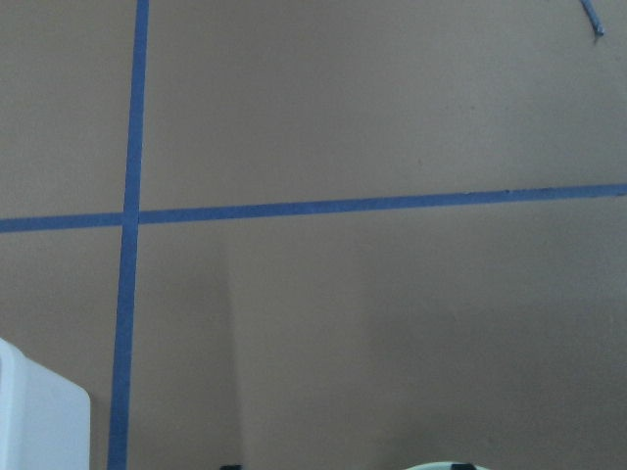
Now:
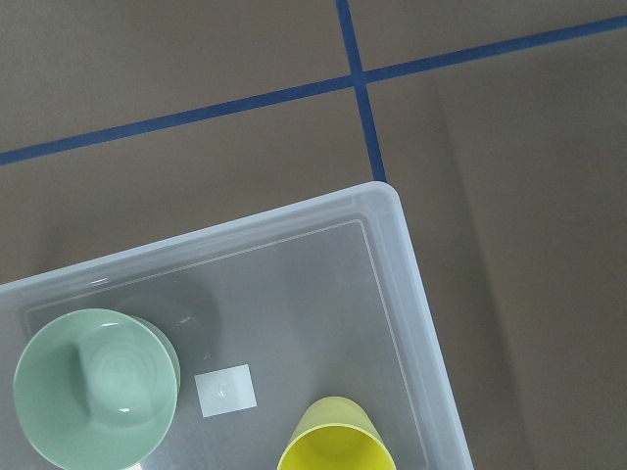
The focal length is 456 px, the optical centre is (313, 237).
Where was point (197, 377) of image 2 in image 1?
out of view
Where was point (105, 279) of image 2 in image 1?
out of view
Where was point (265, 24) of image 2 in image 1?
[36, 145]
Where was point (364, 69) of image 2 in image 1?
[141, 208]
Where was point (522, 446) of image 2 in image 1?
out of view
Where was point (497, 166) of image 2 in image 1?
[285, 349]
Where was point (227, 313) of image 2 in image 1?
out of view
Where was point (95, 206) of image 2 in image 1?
out of view
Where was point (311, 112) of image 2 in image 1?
[57, 248]
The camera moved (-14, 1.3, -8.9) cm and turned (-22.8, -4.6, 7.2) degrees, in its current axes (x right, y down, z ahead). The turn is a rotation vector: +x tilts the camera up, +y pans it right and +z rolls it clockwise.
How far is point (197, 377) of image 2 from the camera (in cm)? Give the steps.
Same point in image 1: out of view, so can't triangulate
Depth ≈ 36.7 cm
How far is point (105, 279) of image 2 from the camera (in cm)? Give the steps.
Same point in image 1: out of view, so can't triangulate
Depth ≈ 36.8 cm
